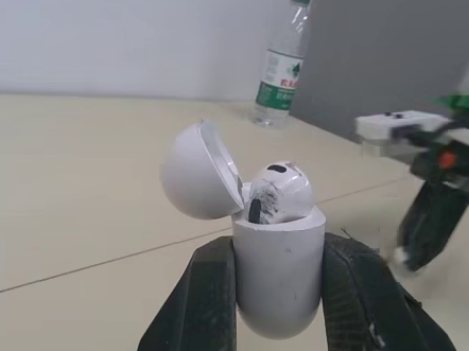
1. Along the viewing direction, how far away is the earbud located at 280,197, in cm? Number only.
8.5
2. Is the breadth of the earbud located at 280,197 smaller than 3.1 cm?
Yes
